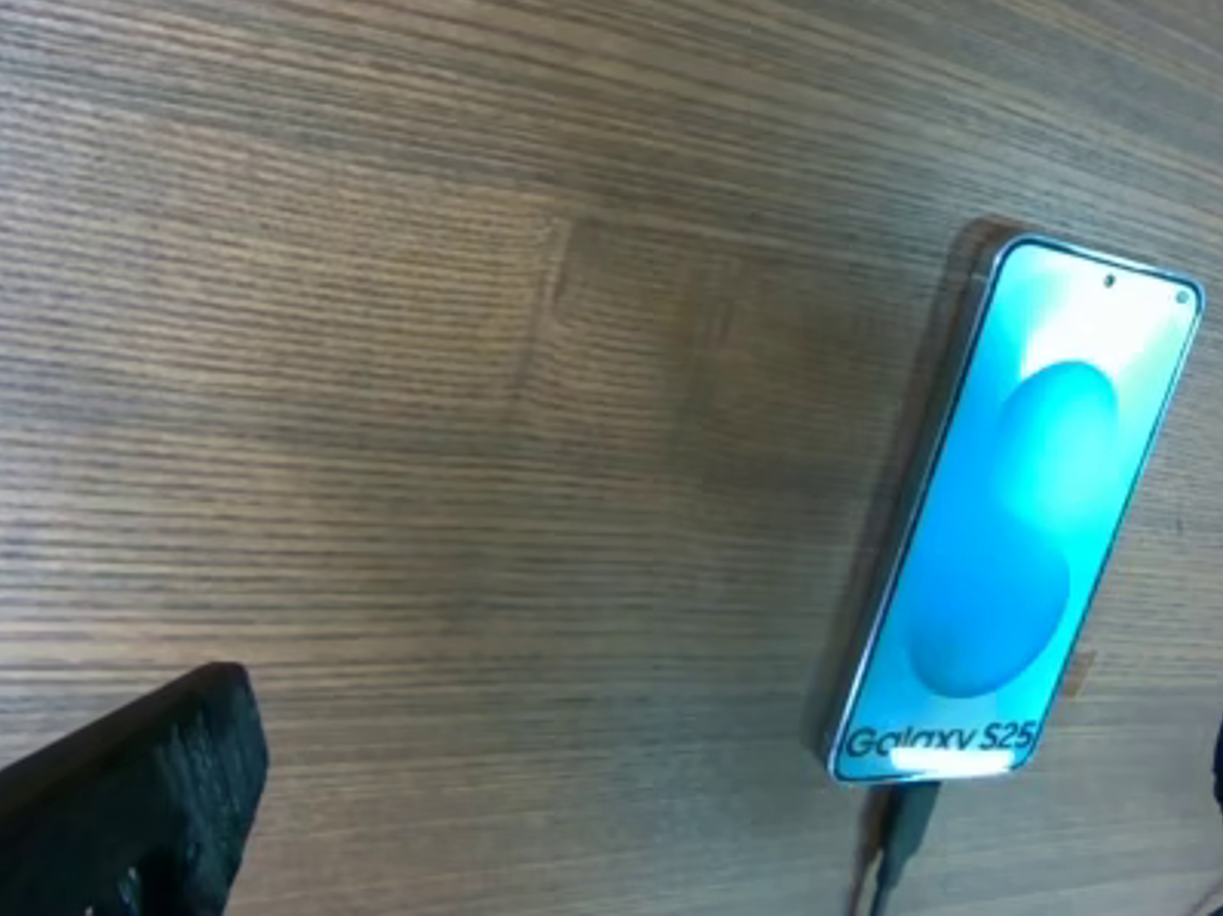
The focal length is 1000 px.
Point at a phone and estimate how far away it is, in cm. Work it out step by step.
Position in the image: (1080, 323)
Endpoints: (915, 778), (1106, 254)
Size in pixels = √((1106 − 915)² + (778 − 254)²) = 558 px
True size ≈ 14.3 cm
Depth = focal length × true size ÷ size in pixels = 1000 × 14.3 ÷ 558 = 25.6 cm
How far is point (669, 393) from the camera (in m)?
0.204
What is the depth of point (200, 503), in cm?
17.1
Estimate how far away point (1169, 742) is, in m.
0.324
